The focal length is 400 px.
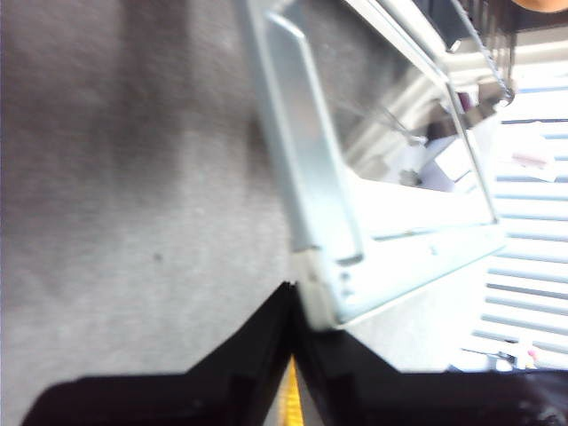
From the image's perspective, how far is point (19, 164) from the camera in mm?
127

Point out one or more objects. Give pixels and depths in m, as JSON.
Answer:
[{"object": "oven door", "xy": [310, 177], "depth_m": 0.099}]

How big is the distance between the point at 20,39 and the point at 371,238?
0.405 feet

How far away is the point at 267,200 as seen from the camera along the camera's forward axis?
228 millimetres

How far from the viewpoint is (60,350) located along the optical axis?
142 millimetres

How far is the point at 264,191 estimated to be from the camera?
0.23 metres

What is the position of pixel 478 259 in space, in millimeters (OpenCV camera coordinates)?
(93, 23, 201)

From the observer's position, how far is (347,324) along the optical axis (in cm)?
9.4

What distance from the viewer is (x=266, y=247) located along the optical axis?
23.1 cm

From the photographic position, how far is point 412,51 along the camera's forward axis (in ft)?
0.99

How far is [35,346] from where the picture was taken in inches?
5.34

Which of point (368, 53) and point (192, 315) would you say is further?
point (368, 53)

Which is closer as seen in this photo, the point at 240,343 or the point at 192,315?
the point at 240,343

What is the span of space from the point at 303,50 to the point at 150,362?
0.459ft

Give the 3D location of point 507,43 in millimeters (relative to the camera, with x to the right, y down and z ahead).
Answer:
(164, -129, 307)

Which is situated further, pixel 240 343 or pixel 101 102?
pixel 101 102

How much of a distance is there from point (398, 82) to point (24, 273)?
323 millimetres

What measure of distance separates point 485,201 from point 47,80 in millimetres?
256
